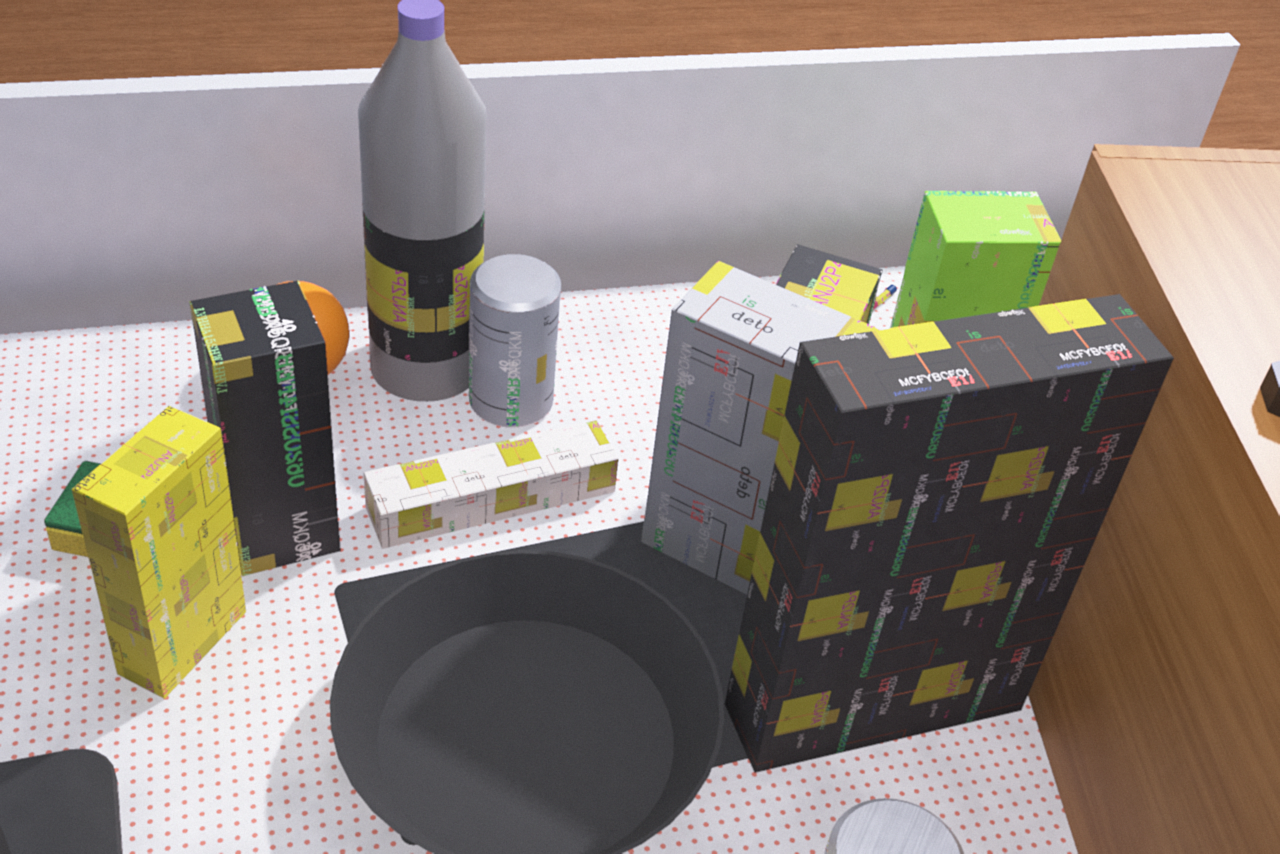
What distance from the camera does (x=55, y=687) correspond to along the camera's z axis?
0.955 meters

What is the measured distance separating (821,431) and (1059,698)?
312 mm

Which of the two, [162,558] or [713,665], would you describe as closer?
[162,558]

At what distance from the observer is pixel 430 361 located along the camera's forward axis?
3.764 ft

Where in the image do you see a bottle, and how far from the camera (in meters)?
[421, 209], 1.051 meters

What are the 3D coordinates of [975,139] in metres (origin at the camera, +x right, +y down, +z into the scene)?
(0.298, -0.255, 1.346)

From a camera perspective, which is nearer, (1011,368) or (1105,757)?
(1011,368)

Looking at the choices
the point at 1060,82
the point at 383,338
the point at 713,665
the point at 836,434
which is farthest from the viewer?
the point at 1060,82

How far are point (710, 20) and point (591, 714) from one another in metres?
2.175

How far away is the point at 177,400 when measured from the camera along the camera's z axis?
3.781ft

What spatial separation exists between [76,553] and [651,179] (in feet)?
1.837

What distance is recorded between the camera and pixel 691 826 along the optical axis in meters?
0.922

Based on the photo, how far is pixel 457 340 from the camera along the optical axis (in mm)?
1145

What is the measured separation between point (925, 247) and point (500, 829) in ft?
1.790

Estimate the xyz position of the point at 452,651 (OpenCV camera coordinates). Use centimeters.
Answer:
(-12.3, 14.8, 99.7)

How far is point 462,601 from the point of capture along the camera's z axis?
1.005 meters

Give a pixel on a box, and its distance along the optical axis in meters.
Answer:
(271, 421), 0.950 meters

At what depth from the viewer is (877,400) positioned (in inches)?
29.44

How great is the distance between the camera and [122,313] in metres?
1.267
